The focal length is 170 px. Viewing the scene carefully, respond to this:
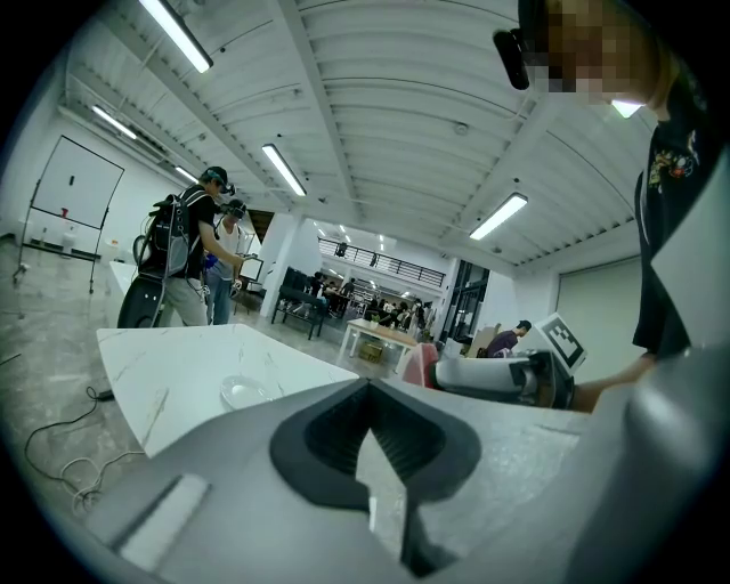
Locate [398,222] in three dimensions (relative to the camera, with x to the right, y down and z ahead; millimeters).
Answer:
(697, -1538, 3591)

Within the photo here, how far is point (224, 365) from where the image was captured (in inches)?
16.96

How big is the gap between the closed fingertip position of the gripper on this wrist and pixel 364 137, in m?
2.53

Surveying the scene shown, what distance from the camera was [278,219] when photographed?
430.2 cm

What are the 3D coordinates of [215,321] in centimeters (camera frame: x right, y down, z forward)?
(-165.3, 30.7, 150.8)

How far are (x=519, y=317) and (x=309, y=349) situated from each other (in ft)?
14.09

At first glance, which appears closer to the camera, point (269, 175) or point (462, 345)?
point (269, 175)

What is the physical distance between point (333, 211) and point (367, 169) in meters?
1.66

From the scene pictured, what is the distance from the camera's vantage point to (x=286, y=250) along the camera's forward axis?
3881 millimetres

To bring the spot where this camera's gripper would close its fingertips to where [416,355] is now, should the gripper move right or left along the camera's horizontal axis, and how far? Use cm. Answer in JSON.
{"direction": "right", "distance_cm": 3.7}

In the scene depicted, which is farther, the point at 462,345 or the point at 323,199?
the point at 462,345

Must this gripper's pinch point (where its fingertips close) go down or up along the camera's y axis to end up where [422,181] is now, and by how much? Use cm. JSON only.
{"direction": "up", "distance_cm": 167.2}

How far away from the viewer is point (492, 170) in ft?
4.83

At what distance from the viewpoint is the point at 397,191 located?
257.8cm

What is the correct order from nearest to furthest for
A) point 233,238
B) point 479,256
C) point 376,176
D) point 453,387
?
point 453,387 → point 233,238 → point 376,176 → point 479,256

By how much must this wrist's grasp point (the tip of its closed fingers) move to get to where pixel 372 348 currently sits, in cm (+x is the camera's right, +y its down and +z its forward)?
(10.1, 103.7, 316.8)

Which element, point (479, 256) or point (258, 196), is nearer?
point (479, 256)

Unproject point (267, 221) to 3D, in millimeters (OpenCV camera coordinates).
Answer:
(-3257, -2337, 4963)

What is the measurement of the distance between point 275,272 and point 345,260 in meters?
2.03

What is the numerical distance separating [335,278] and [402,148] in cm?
393.5

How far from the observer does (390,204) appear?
9.921 feet

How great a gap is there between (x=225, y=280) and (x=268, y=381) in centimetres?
160.1

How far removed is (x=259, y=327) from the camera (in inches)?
114.48

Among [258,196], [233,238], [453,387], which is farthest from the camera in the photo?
[258,196]

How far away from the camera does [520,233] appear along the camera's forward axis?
2279 millimetres

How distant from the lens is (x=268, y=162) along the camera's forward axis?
8.271ft

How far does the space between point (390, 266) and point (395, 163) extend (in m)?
3.44
